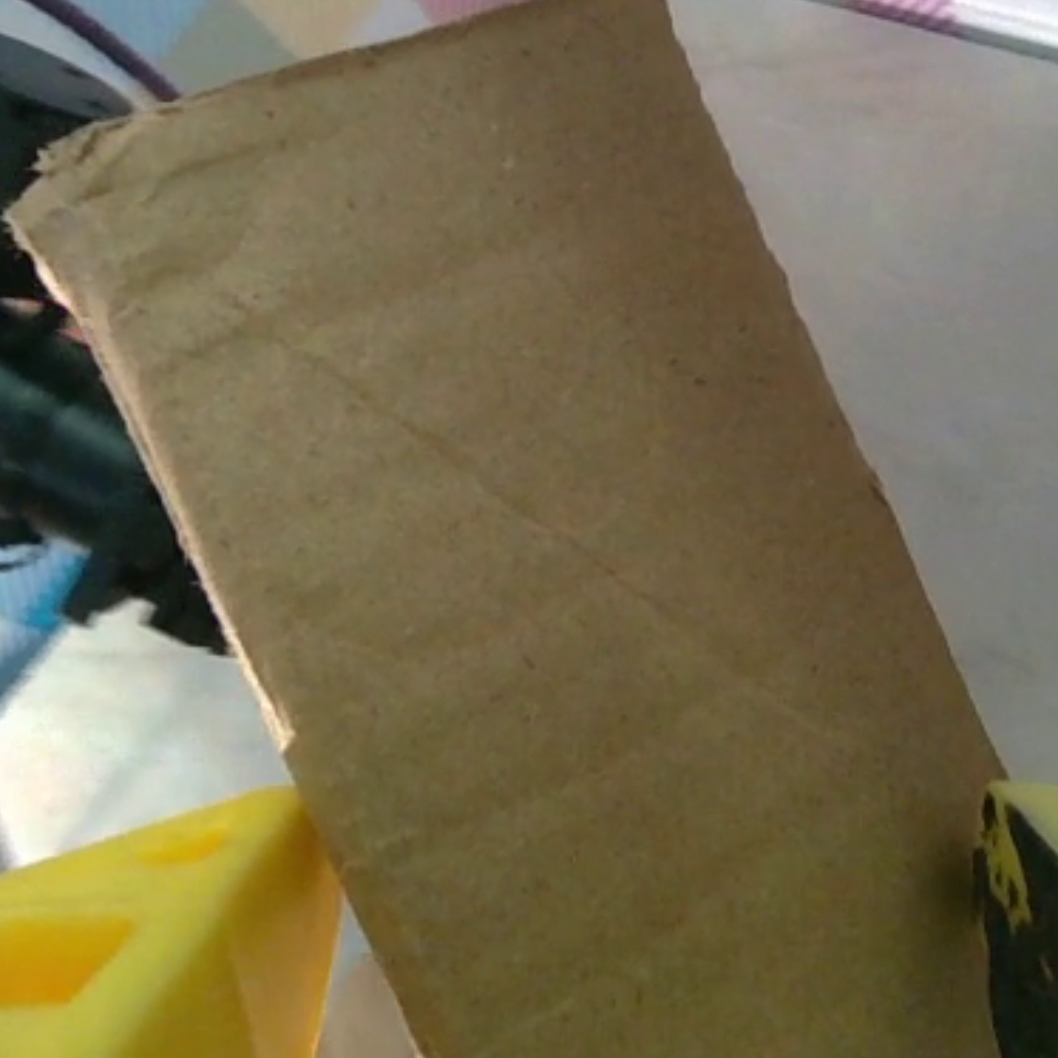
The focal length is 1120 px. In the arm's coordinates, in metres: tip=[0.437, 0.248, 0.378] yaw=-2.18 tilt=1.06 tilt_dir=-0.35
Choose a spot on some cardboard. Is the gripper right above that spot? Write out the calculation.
Cardboard: at (432, 304)
Where the gripper would land: (654, 844)
Offset right in the picture ≈ -0.004 m
Offset up in the picture ≈ 0.036 m
Picture right, in the arm's axes = (cos(yaw), sin(yaw)) = (cos(-2.18), sin(-2.18)) = (-0.572, -0.820)
Picture up, in the arm's axes = (-sin(yaw), cos(yaw)) = (0.820, -0.572)
Move = offset right × picture right + offset up × picture up = -0.004 × (-0.572, -0.820) + 0.036 × (0.820, -0.572) = (0.032, -0.017) m
New position = tip + move = (0.437, 0.248) + (0.032, -0.017) = (0.469, 0.231) m
Distance to move = √(0.032² + (-0.017)²) = 0.036 m
Lined up (within 0.02 m)? 0.036 ≥ 0.02, so no
